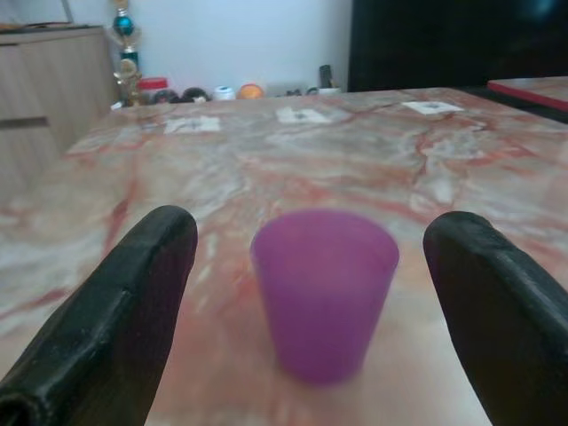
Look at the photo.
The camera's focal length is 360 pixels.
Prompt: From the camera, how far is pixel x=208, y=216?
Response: The camera is 37 centimetres from pixel x=208, y=216.

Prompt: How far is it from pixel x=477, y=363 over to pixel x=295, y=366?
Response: Approximately 13 centimetres.

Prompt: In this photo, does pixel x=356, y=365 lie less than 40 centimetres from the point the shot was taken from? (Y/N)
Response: Y

